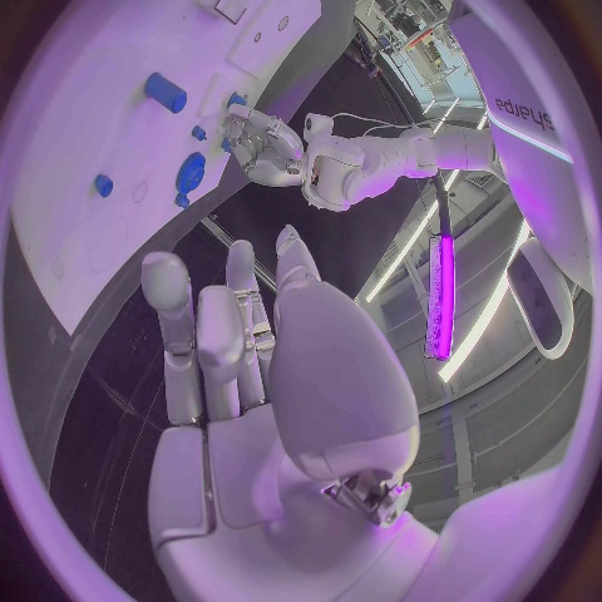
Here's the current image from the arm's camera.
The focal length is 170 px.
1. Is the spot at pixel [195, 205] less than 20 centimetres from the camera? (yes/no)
no
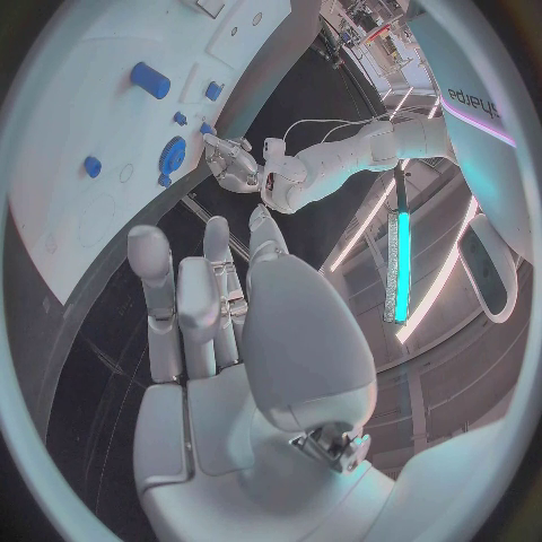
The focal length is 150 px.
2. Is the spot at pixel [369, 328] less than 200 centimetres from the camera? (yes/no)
no
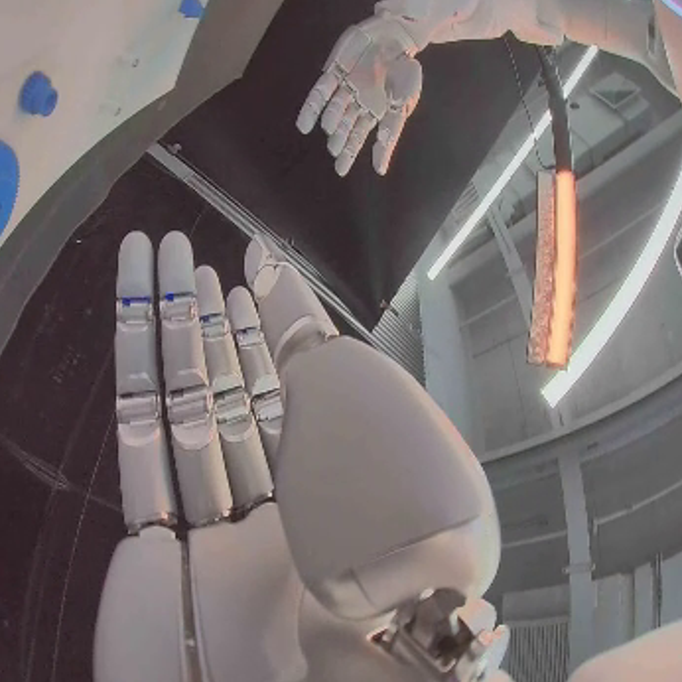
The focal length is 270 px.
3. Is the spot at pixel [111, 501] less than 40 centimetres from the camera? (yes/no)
no
